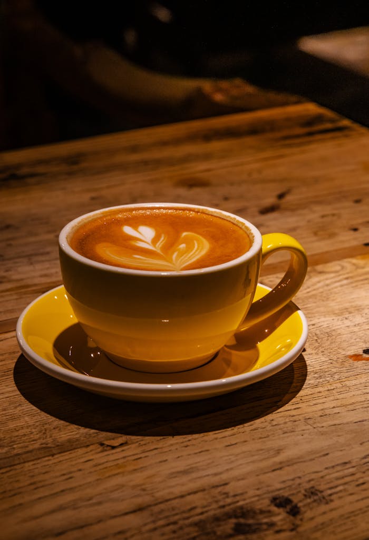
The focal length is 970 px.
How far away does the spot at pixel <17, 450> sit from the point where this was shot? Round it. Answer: Approx. 45 centimeters
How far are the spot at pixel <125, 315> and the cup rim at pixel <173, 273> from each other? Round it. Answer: Approx. 3 centimeters
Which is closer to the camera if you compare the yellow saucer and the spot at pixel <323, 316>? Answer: The yellow saucer
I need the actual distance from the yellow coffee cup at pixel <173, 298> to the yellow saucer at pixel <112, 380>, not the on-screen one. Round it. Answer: Approx. 6 centimeters
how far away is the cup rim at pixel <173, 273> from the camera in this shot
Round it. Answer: Approx. 46 centimeters
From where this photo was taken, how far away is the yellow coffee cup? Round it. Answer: Approx. 46 centimeters
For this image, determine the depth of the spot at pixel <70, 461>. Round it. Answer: Approx. 44 centimeters
